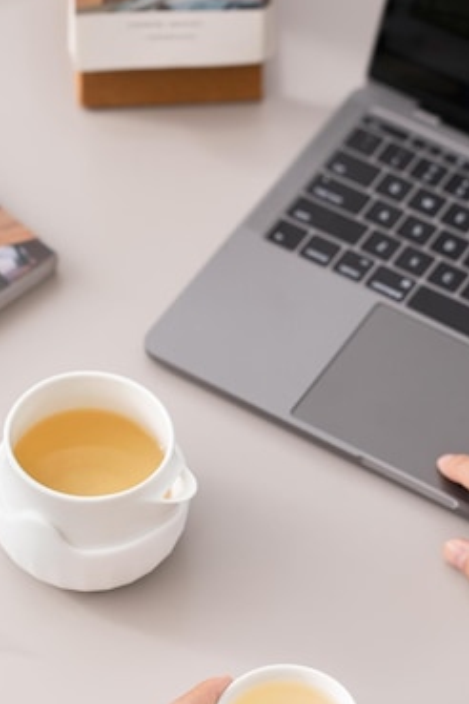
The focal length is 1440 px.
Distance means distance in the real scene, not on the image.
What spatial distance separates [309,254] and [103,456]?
253 mm

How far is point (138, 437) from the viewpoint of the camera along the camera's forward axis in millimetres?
917

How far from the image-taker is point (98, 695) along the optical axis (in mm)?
857

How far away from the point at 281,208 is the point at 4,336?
0.23 meters

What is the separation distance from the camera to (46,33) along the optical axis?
1228 millimetres

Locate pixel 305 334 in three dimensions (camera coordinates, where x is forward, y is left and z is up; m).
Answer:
(1.03, -0.05, 0.01)

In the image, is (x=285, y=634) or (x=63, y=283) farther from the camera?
(x=63, y=283)

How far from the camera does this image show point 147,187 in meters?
1.12

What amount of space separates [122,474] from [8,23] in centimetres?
50

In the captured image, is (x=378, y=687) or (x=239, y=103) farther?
(x=239, y=103)

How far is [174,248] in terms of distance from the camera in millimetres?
1087

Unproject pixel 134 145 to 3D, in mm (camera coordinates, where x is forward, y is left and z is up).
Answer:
(1153, 79, 163)

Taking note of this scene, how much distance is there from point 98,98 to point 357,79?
0.72 feet

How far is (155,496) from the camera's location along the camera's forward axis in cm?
85

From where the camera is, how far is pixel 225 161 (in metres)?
1.15

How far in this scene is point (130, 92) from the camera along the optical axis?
1171mm

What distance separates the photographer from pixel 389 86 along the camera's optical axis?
1171 mm

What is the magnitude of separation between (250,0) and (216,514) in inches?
16.6

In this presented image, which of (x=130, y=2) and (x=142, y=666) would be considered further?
(x=130, y=2)

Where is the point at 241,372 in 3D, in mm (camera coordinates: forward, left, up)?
(1004, -5, -15)

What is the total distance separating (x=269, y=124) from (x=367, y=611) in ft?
1.47
